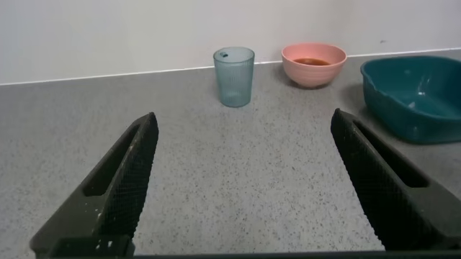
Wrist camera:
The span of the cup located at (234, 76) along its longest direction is 13.1 cm.
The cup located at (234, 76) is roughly 7.4 cm across.
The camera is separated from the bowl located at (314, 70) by 49.7 cm.
